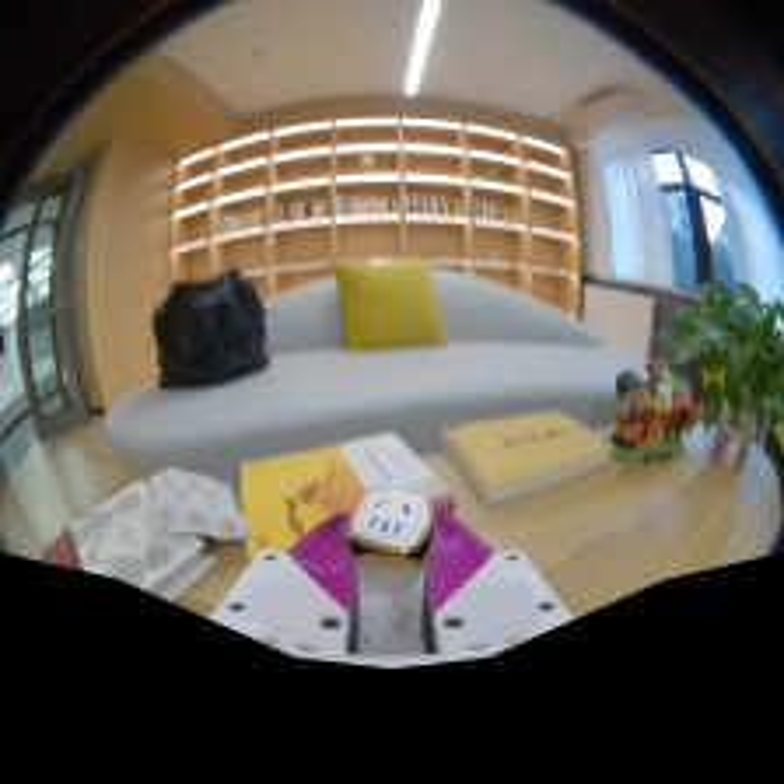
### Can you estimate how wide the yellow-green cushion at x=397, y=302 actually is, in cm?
~36.1 centimetres.

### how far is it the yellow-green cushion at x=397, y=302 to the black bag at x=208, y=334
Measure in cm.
~67.2 centimetres.

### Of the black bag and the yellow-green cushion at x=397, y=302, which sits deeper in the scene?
The yellow-green cushion.

